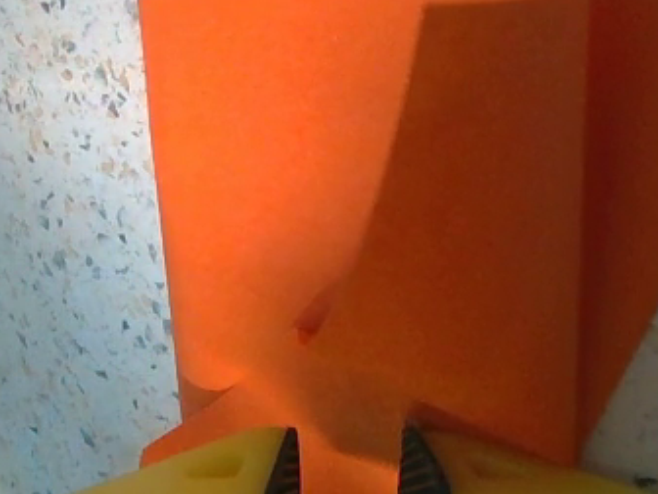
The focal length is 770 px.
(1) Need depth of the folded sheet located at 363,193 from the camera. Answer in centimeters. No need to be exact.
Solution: 9
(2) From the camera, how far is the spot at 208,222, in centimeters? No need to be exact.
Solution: 10
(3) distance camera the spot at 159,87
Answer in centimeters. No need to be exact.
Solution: 10
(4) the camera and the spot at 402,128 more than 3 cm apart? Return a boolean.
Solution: true
